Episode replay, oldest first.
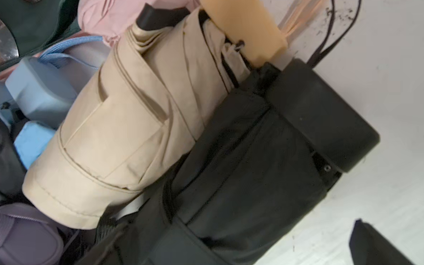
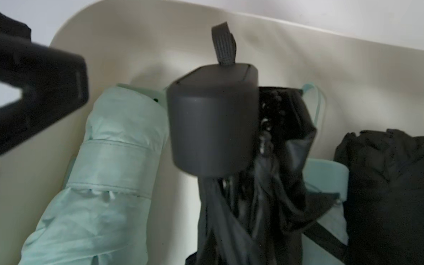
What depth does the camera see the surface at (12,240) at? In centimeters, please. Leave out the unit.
18.1
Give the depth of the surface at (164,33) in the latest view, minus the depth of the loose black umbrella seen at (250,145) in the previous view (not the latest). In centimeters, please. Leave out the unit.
10.5
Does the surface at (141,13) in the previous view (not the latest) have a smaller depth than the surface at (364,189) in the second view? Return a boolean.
True
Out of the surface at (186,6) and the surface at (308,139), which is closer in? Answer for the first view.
surface at (308,139)
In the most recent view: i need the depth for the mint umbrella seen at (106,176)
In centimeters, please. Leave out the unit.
17.3
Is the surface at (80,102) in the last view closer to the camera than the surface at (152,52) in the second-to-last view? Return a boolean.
True
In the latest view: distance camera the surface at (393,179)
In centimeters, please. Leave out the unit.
15.6
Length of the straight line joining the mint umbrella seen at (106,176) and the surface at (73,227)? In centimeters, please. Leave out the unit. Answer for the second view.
3.1
